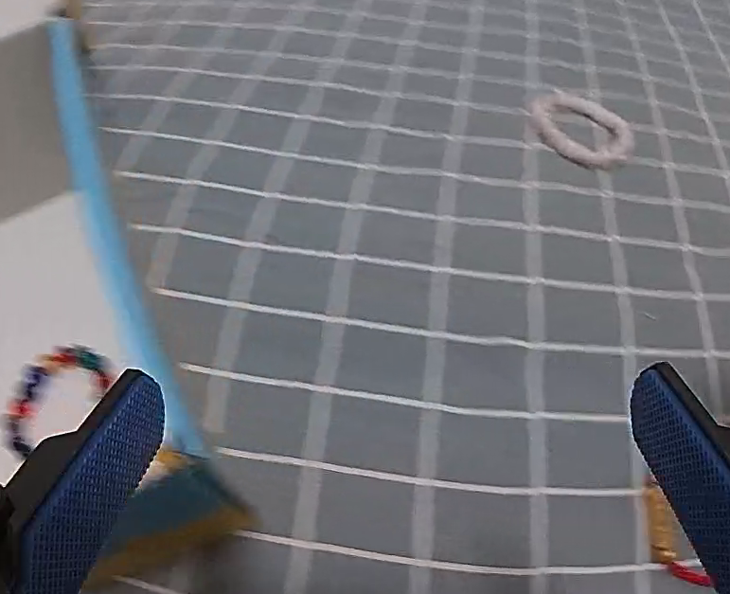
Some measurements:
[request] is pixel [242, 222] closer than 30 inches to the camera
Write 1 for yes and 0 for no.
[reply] 1
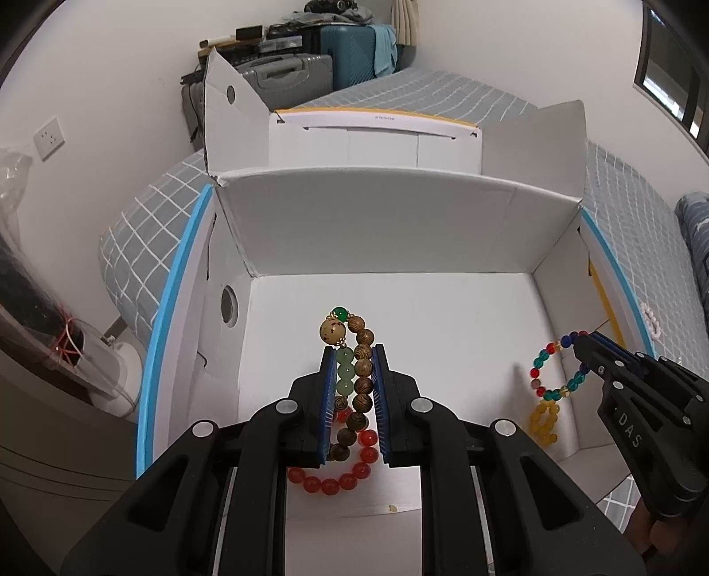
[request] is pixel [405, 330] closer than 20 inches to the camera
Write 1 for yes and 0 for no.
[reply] 1
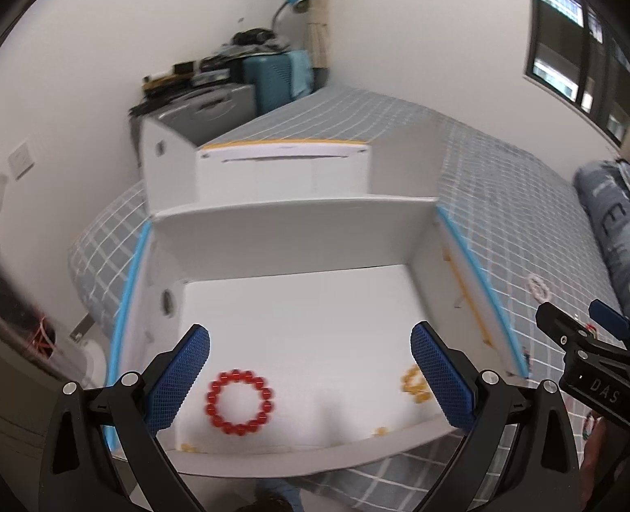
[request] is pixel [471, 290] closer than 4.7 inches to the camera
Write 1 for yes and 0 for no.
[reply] 0
